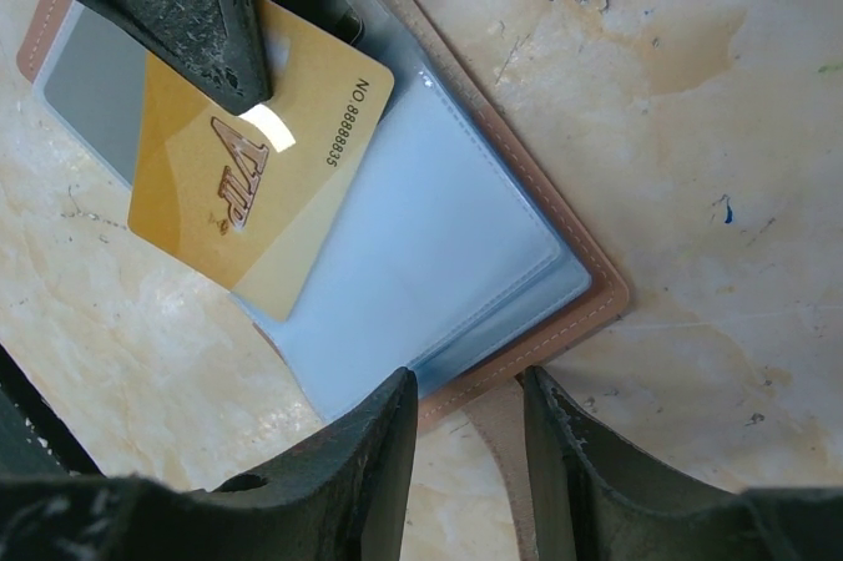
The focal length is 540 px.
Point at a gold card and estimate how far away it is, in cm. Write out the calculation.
Position in the image: (243, 177)
Edge pixels: (144, 99), (345, 194)
Size in pixels = sqrt((345 - 144)^2 + (194 - 99)^2) = 222 px
True size ≈ 5.5 cm
Distance = focal length * true size / size in pixels = 540 * 5.5 / 222 = 13.4 cm
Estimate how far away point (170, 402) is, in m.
0.204
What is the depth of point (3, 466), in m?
0.256
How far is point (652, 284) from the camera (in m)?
0.130
